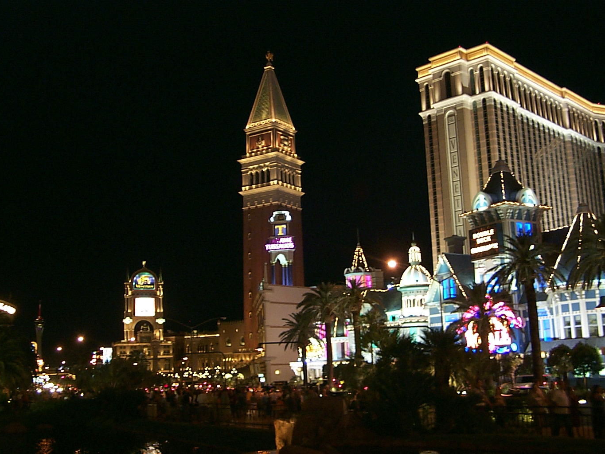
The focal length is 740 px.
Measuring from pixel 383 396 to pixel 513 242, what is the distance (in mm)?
31431

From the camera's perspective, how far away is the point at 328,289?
65.7 m

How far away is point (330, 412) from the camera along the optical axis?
21588mm

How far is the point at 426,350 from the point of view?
35.0 metres

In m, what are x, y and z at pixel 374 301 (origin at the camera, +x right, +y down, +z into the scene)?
(6.48, 6.70, 66.33)

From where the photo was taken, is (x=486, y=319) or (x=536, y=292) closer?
(x=486, y=319)

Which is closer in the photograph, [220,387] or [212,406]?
[212,406]

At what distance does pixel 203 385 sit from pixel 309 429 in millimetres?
52561

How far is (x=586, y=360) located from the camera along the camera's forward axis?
63.3 meters

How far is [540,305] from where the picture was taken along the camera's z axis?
256 ft

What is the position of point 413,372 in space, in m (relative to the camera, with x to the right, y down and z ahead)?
(3.78, 4.95, 25.08)

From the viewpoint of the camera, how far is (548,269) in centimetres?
5212

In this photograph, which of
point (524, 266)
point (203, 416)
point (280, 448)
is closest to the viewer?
point (280, 448)

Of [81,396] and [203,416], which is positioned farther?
[81,396]

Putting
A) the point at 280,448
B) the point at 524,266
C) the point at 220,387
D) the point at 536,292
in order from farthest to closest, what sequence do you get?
the point at 536,292 → the point at 220,387 → the point at 524,266 → the point at 280,448

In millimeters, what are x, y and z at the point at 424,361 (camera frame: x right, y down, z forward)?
(5306, 5837, 31992)

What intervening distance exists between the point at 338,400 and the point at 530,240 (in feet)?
114

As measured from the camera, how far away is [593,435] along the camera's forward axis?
2201 cm

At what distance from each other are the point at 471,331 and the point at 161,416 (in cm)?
4318

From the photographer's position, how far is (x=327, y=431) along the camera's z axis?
21370mm

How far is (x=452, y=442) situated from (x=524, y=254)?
100ft

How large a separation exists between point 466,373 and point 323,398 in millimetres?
17361

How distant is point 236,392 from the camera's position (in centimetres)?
3871
